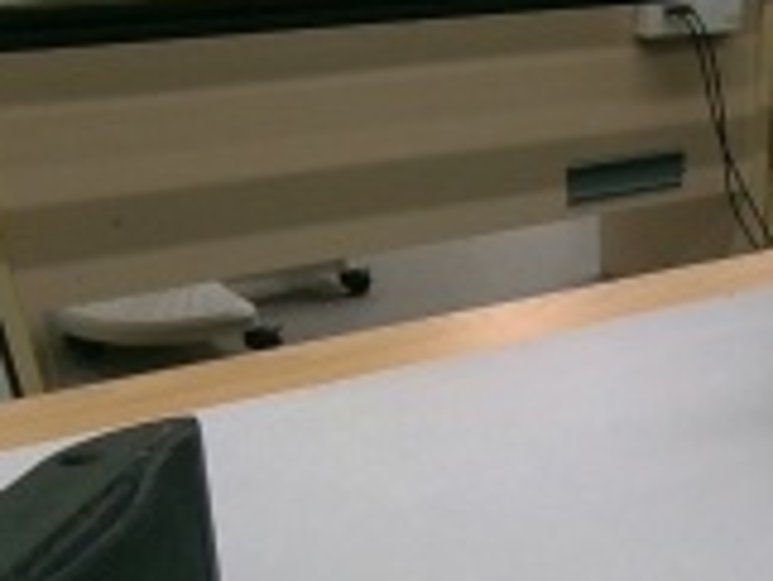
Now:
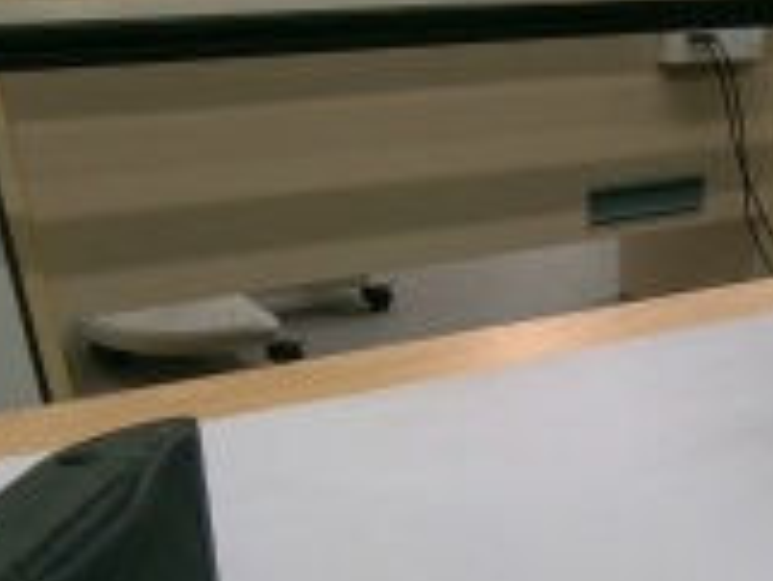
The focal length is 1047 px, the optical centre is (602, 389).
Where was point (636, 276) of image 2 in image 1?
[617, 254]
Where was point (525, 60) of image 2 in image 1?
[499, 35]
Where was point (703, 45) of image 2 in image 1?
[679, 17]
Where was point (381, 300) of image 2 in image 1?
[360, 284]
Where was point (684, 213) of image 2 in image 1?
[664, 189]
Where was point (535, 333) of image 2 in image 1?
[511, 316]
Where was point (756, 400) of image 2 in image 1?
[740, 382]
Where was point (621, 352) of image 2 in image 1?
[600, 335]
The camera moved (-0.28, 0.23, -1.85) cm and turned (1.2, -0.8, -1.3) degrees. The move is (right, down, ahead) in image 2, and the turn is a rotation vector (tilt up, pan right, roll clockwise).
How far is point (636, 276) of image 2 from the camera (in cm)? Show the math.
Match in image 1: (617, 254)
Lens distortion: small
Without the rotation = (617, 254) rotated by (-1.2, 0.8, 1.3) degrees = (634, 277)
Disparity in x = 634 - 636 = -2 px, too small to triangulate
Depth by eye ~ 225.0 cm
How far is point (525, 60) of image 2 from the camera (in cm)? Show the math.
Match in image 1: (499, 35)
Lens distortion: small
Without the rotation = (499, 35) rotated by (-1.2, 0.8, 1.3) degrees = (522, 58)
Disparity in x = 522 - 525 = -3 px, too small to triangulate
Depth by eye ~ 150.7 cm
